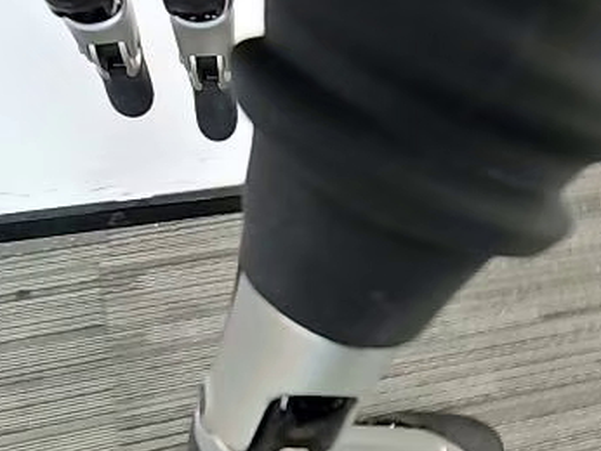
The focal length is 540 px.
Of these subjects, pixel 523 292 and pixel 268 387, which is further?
pixel 523 292

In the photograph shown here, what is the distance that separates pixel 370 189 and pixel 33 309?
57.2 centimetres

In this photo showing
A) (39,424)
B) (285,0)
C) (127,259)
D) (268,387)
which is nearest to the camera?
(285,0)

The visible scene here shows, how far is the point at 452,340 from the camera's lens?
624 millimetres

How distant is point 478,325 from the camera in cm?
63.7

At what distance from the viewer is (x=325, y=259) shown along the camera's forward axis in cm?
7.7

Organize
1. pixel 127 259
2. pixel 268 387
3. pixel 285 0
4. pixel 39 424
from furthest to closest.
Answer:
1. pixel 127 259
2. pixel 39 424
3. pixel 268 387
4. pixel 285 0

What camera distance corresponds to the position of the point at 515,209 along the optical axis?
0.066 m

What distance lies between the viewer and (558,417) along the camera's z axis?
24.12 inches

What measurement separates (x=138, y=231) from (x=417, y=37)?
584 millimetres

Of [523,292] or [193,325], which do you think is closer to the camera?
[193,325]

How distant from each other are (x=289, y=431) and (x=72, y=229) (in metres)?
0.551

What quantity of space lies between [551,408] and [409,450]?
508 mm

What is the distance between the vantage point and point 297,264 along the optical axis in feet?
0.260

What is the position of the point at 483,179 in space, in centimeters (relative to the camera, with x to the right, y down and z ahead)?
(2.0, -0.5, 6.3)

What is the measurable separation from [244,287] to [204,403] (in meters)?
0.041

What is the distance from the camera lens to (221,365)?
0.338ft

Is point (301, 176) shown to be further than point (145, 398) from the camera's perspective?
No

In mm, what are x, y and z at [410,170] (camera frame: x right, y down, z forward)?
(12, -6, 64)

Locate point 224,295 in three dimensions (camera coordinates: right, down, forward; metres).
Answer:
(-0.084, 0.077, 0.593)

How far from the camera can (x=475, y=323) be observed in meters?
0.637

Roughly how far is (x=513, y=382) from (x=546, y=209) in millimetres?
613

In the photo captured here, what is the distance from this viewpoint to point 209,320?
1.901ft
